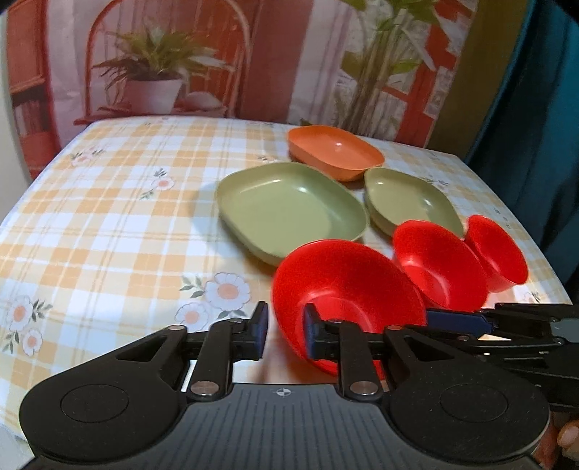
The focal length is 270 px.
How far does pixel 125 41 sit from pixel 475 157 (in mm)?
1009

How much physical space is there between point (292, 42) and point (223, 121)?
0.226m

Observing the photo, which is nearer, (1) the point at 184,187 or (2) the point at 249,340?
(2) the point at 249,340

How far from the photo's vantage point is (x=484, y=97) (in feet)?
1.738

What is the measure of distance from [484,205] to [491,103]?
445 mm

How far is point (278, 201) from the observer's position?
299 millimetres

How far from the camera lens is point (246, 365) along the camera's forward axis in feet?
0.566

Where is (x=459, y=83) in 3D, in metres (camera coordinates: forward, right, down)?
(0.482, 0.456, -0.402)

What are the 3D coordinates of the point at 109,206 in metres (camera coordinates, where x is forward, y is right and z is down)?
(0.259, -0.192, -0.039)

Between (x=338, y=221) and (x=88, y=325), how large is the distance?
262 millimetres

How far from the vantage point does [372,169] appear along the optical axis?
339 millimetres

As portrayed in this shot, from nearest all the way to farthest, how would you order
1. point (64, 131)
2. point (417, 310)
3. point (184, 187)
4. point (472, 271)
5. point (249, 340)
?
1. point (249, 340)
2. point (417, 310)
3. point (472, 271)
4. point (184, 187)
5. point (64, 131)

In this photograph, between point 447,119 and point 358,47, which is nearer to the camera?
point 358,47

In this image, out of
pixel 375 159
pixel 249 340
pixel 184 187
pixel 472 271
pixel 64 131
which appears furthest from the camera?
pixel 64 131

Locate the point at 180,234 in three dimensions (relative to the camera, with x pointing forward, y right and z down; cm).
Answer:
(24.9, -9.7, -0.7)

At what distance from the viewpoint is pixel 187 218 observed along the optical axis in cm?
26.5

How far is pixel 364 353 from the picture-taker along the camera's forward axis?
0.075 metres

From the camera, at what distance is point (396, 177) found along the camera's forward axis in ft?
1.162

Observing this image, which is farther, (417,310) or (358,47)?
(358,47)

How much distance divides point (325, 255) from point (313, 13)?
0.505 meters

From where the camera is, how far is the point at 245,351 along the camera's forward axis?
0.301ft

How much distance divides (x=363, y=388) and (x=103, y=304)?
0.205 m

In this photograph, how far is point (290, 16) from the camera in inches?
15.58
